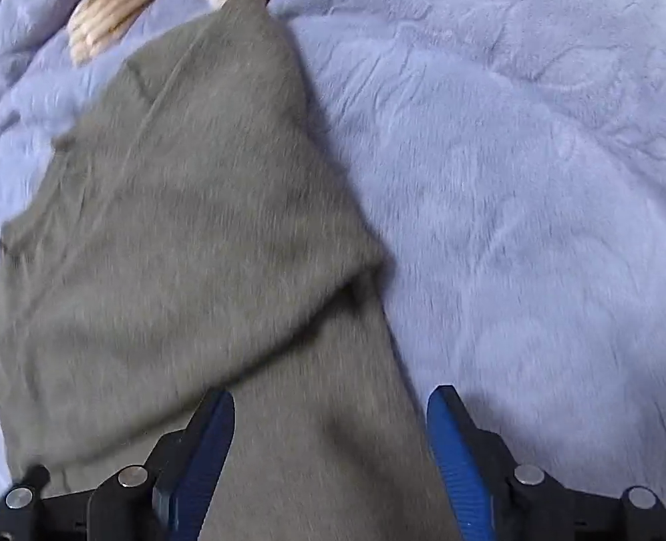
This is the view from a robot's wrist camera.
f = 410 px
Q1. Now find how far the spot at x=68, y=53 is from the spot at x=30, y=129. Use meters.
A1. 0.083 m.

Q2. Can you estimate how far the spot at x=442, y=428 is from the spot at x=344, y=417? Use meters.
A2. 0.043 m.

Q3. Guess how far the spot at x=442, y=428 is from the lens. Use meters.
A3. 0.095 m.

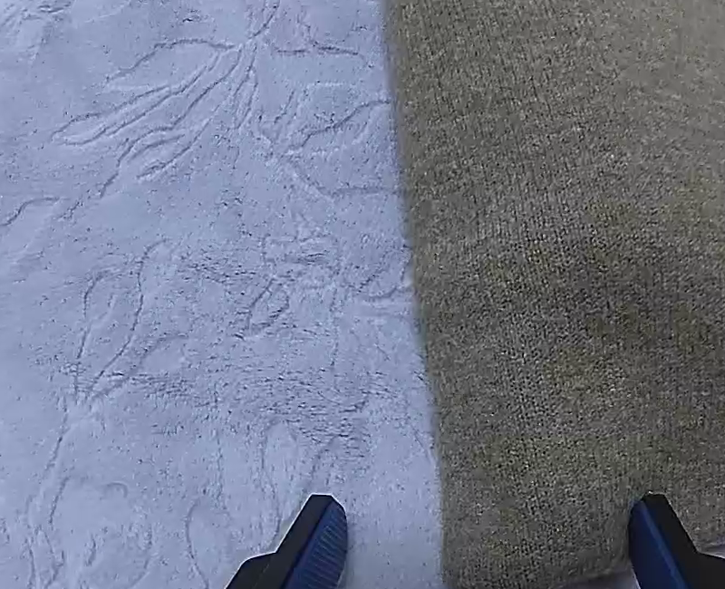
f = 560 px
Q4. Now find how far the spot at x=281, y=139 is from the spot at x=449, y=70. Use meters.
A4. 0.046 m.

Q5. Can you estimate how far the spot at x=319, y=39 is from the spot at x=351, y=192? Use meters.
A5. 0.050 m.

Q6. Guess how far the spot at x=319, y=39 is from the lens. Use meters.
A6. 0.145 m.

